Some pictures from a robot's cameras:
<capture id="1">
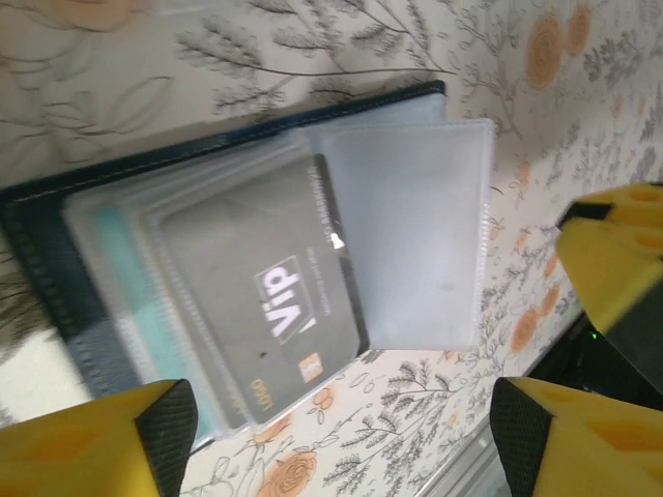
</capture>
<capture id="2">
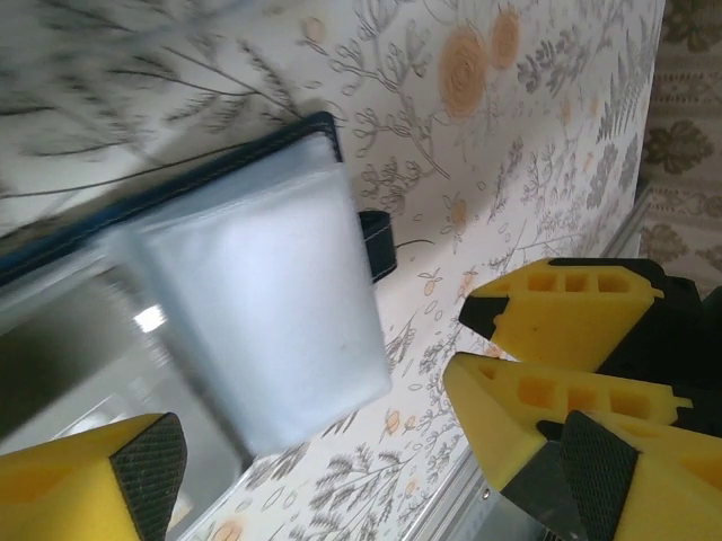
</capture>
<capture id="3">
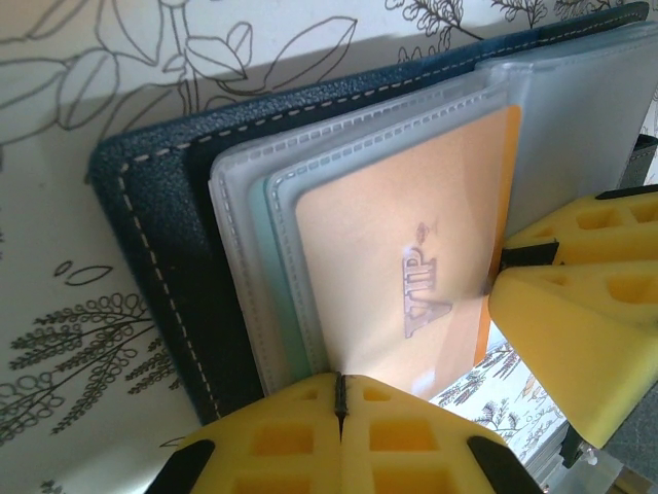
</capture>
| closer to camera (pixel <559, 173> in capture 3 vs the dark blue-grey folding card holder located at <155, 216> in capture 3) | The dark blue-grey folding card holder located at <155, 216> in capture 3 |
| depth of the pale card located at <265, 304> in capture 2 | 5 inches |
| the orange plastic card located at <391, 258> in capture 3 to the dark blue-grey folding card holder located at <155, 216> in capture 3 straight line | 2 inches |
